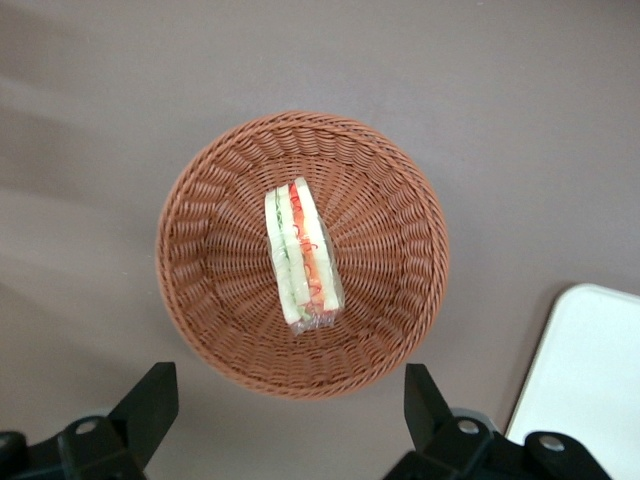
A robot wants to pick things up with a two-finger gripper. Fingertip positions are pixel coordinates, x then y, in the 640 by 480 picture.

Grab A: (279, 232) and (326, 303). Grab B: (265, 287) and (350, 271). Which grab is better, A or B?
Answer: B

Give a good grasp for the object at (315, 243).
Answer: [[262, 277], [344, 258]]

